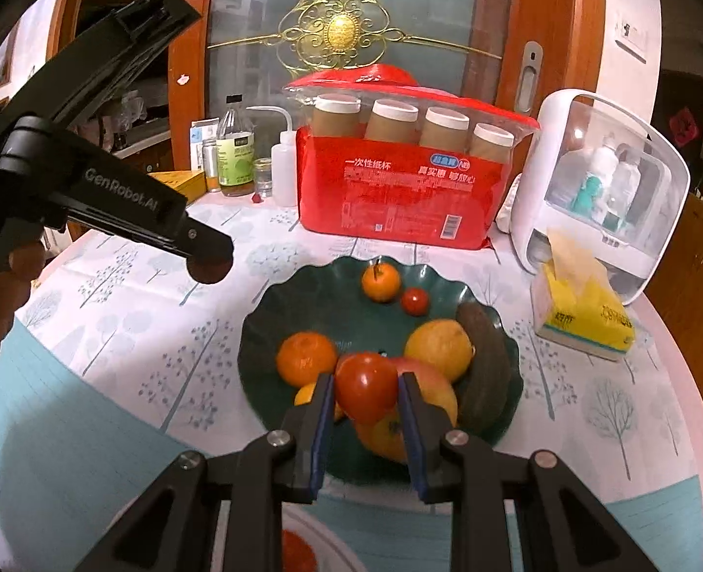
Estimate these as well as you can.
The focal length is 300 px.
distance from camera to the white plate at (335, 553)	0.129 m
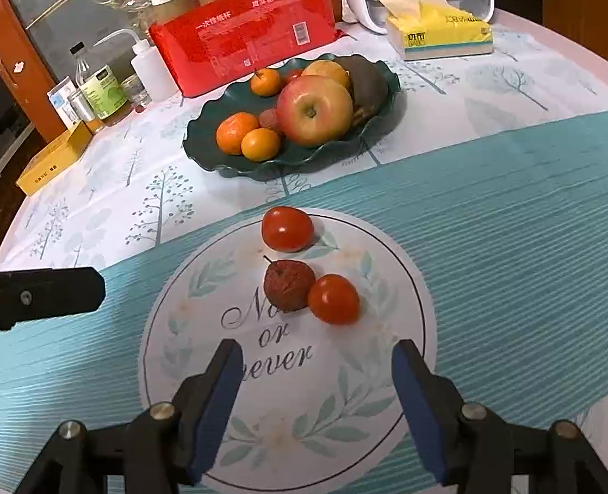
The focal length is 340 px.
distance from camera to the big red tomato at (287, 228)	0.221 m
